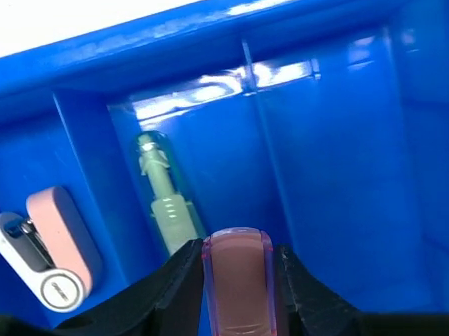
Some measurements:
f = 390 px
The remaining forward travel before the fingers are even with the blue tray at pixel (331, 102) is one hundred four millimetres.
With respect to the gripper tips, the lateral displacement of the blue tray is forty-nine millimetres right.
